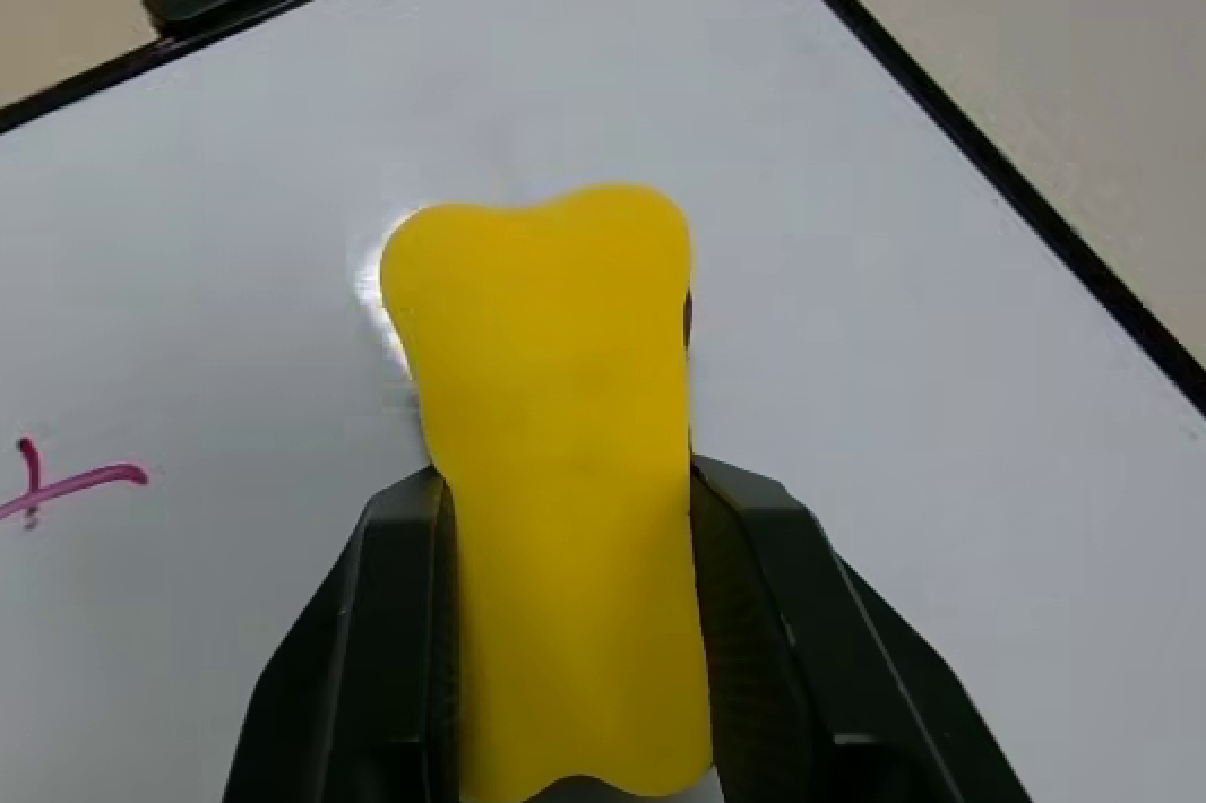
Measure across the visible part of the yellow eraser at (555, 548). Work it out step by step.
Actual size ≈ 6.1 cm
Edge pixels: (532, 209), (571, 773)
Size in the image = √((571 - 532)² + (773 - 209)²) = 565 px
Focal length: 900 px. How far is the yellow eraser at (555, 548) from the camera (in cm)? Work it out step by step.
Depth = focal length · actual size / size in the image = 900 · 6.1 / 565 = 9.7 cm
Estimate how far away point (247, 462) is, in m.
0.128
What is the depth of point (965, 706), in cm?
6.5
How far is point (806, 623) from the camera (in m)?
0.068
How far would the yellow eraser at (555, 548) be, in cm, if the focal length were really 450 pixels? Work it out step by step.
Depth = focal length · actual size / size in the image = 450 · 6.1 / 565 = 4.9 cm
